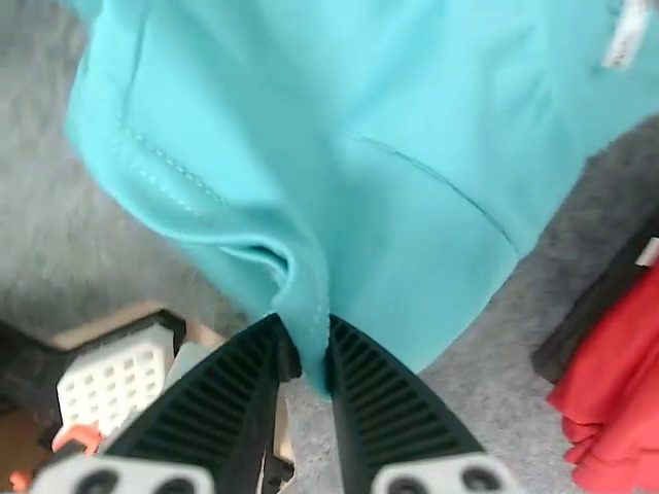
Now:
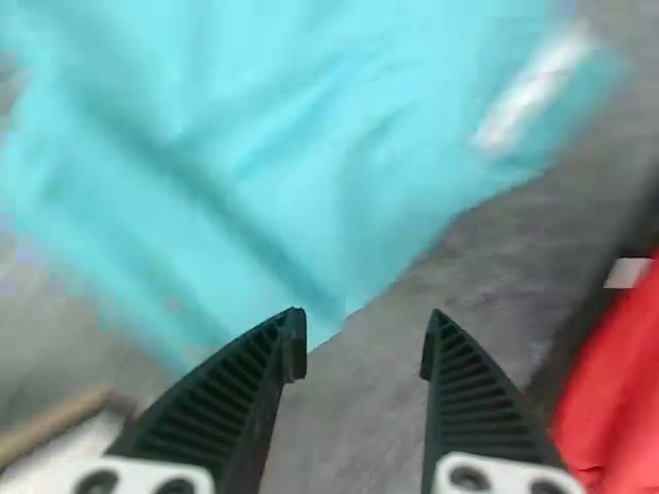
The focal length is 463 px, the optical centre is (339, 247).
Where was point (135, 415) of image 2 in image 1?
[185, 329]
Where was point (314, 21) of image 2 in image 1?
out of view
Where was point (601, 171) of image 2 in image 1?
[650, 145]
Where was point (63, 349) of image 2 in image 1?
[126, 266]
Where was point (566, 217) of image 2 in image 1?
[607, 188]
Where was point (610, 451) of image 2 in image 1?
[612, 410]
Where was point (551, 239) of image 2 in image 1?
[588, 208]
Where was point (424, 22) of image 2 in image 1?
out of view
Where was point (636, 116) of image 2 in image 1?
out of view
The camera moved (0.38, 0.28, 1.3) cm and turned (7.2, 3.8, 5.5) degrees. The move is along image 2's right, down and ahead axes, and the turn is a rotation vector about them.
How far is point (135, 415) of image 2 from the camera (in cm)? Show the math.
In image 1: (185, 329)
Lens distortion: small
With the camera's turn undone = (185, 329) rotated by (-7.2, -3.8, -5.5) degrees = (156, 411)
Parallax in x = 156 - 135 = 21 px
Pixels from centre = 156 - 339 = -183 px
Depth = (focal length * move right - pixels from centre * move ahead) / parallax = (463 * 0.38 - (-183) * 1.3) / 21 = (175.94 - (-237.9)) / 21 = 413.84 / 21 = 19.7 cm
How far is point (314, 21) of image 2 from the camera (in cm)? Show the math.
In image 1: out of view, so can't triangulate
Estimated depth: about 17.2 cm
